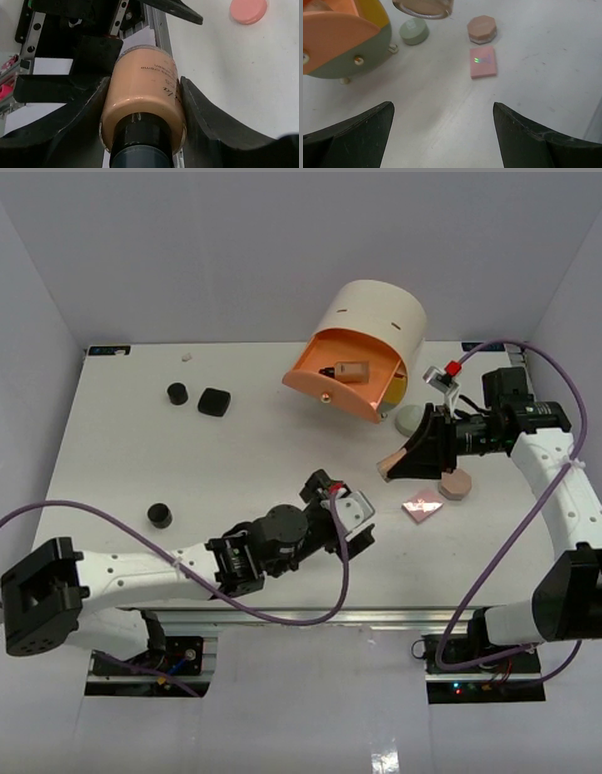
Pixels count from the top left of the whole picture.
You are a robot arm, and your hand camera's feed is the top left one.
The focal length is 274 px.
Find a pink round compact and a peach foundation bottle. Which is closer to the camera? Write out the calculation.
Pink round compact: pixel (248, 6), depth ≈ 42.2 cm
Peach foundation bottle: pixel (142, 85), depth ≈ 11.1 cm
Depths: 11.1 < 42.2
Closer: peach foundation bottle
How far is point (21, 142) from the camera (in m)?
0.063
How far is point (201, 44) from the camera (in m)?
0.473
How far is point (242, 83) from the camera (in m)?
0.399
